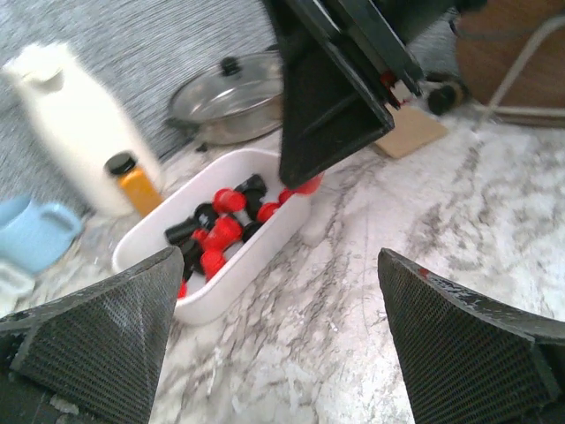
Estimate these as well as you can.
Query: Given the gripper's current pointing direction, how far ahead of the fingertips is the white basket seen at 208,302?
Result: Around 7 centimeters to go.
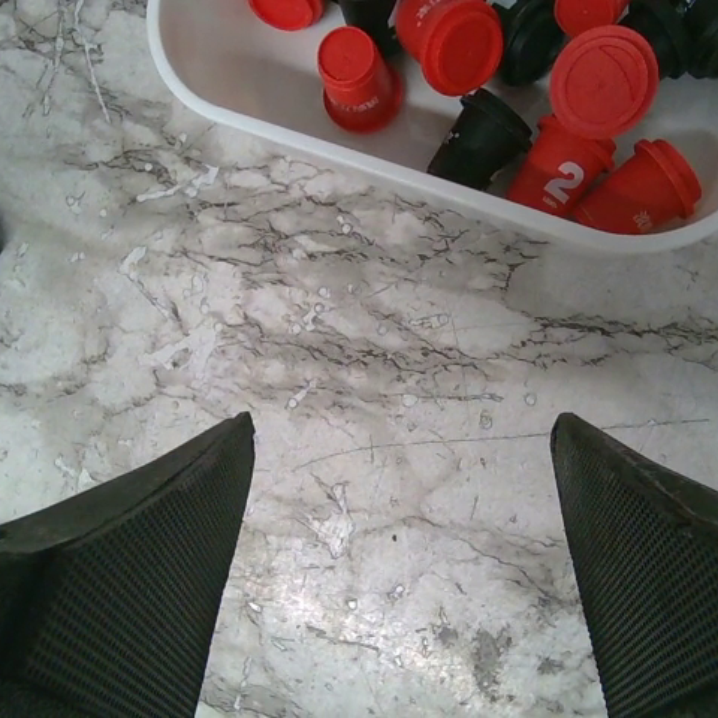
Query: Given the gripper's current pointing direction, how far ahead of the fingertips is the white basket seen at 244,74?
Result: Around 21 centimeters to go.
